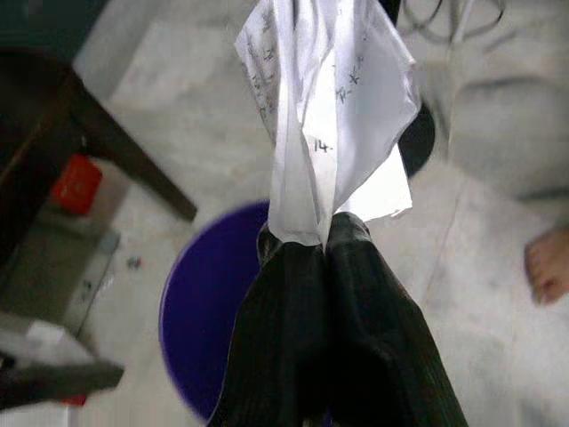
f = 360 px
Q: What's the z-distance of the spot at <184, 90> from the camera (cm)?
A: 88.4 centimeters.
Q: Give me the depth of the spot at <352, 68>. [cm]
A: 10.2 centimeters.
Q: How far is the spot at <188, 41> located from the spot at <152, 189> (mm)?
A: 496 millimeters.
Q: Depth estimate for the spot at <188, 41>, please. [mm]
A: 927 millimeters.
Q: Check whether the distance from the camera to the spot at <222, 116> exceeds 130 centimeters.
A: No.
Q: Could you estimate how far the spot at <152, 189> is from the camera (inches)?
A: 24.9 inches.
